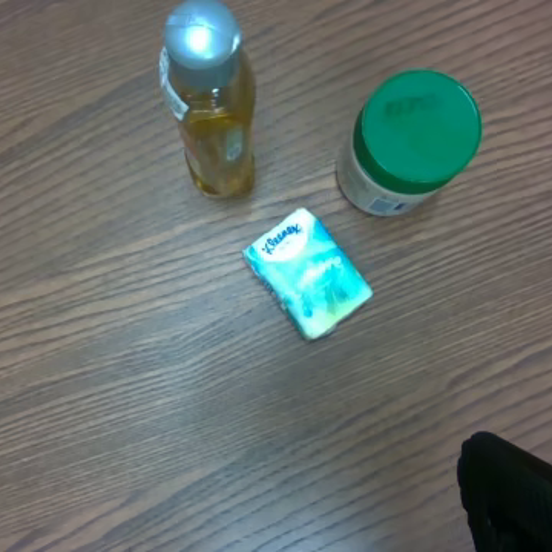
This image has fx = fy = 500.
Q1. Is the green-lidded jar on the gripper's right or left side?
A: right B: left
A1. A

Q2. To aim straight at the green-lidded jar, how far up or down in the end effector's frame should the gripper travel?
A: 2 centimetres down B: 2 centimetres up
A2. B

Q3. Is the gap between the fingertips and the teal tissue pack smaller than 10 centimetres?
A: Yes B: No
A3. B

Q4. Say the move that gets the fingers lined up with the yellow bottle.
A: 1 centimetre to the left, 6 centimetres down B: 1 centimetre to the left, 6 centimetres up
A4. B

Q5. Where along the depth axis is the green-lidded jar, counting from the camera?
A: 14 centimetres B: 27 centimetres C: 7 centimetres
A5. B

Q6. camera to the yellow bottle distance pls
A: 11 centimetres B: 20 centimetres
A6. B

